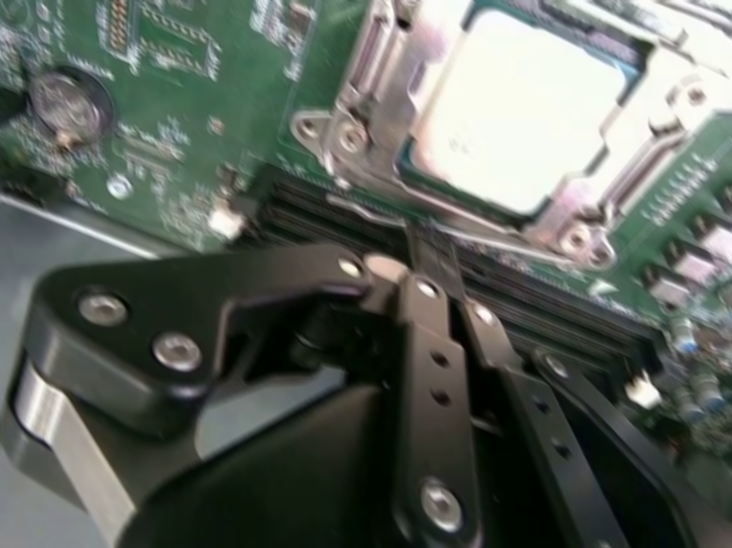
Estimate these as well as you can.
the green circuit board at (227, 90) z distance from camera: 5.7in
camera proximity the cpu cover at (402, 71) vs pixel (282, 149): the cpu cover at (402, 71)
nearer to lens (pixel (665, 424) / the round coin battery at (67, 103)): the round coin battery at (67, 103)
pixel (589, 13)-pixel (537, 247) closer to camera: pixel (589, 13)
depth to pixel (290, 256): 4.4in
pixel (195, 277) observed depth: 3.6in
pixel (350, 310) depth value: 4.5in
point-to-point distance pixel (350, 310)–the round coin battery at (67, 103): 4.1in
